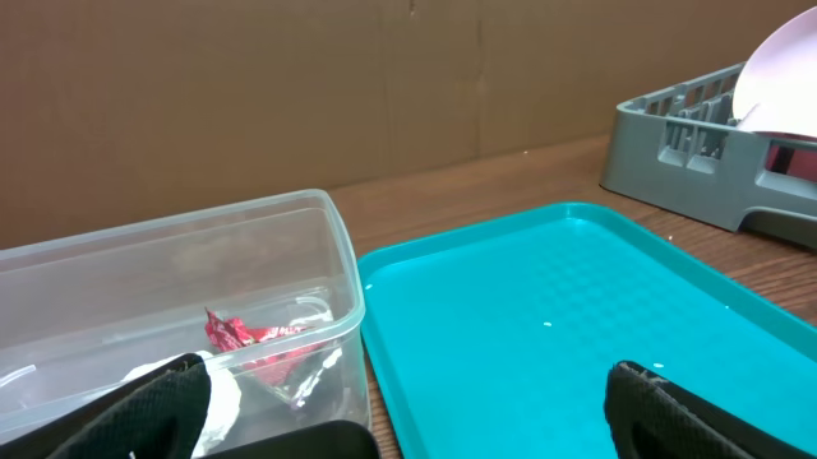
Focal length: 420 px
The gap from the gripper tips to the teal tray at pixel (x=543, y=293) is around 0.303 m.
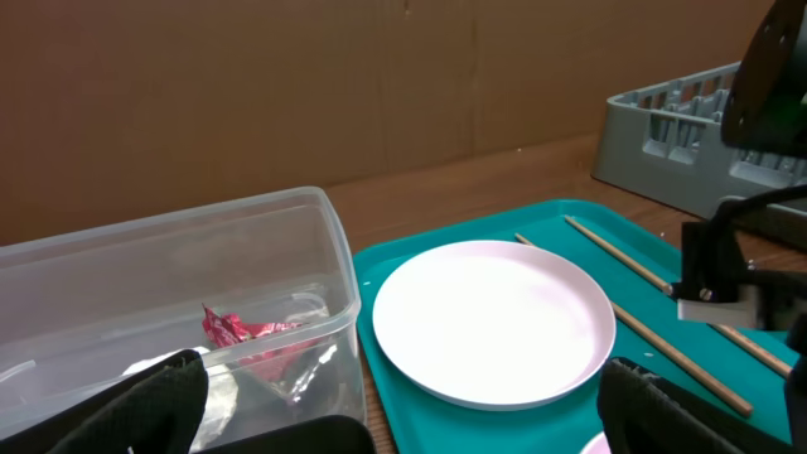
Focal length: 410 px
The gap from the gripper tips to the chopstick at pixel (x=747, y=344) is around 0.325 m.
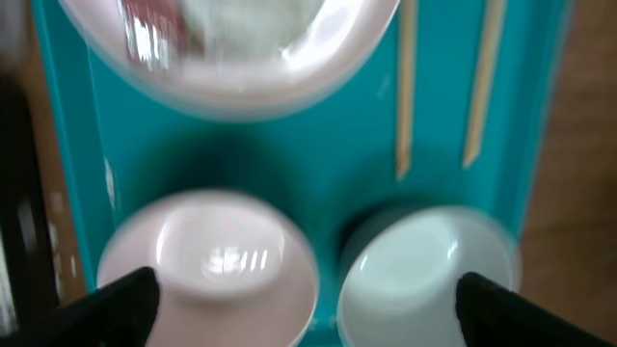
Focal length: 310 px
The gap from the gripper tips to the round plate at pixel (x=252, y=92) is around 0.138 m.
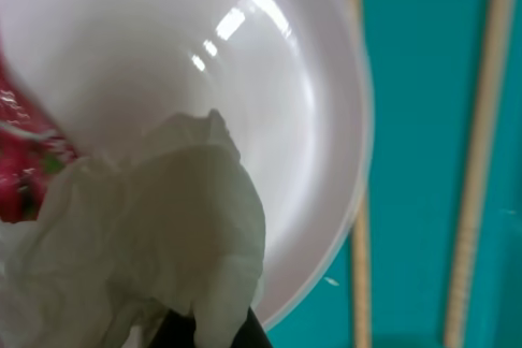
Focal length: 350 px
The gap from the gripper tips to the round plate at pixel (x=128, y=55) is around 0.090 m.
